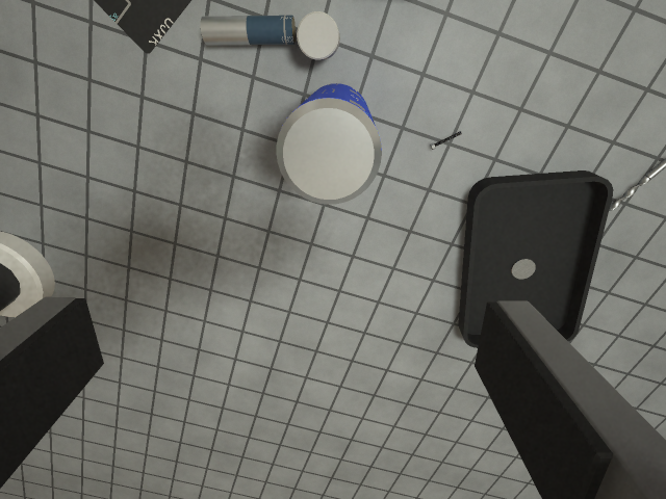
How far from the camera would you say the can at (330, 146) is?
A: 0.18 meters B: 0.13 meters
A
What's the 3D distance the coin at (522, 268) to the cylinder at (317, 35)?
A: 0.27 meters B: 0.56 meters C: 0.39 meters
A
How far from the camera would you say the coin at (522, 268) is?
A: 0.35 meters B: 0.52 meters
A
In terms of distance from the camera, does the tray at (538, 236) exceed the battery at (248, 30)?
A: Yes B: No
A
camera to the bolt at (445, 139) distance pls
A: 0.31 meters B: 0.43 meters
A
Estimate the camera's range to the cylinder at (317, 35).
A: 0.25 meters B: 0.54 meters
A
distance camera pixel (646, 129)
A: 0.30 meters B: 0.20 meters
A
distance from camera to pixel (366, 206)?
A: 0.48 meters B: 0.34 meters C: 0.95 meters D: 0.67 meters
B
